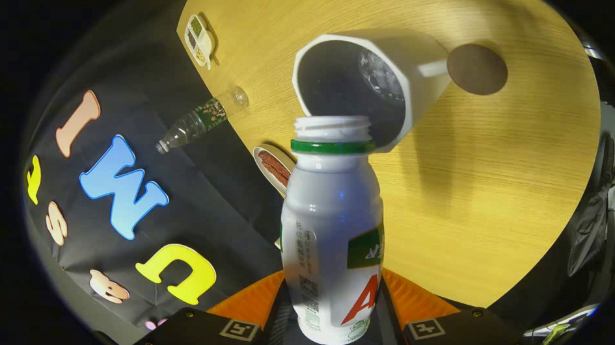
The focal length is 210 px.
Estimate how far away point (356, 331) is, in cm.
11.5
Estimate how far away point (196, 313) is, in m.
0.064
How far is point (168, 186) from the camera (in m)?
0.582
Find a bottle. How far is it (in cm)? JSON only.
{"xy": [332, 207], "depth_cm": 8.5}
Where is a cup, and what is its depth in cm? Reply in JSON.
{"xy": [355, 77], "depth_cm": 14.8}
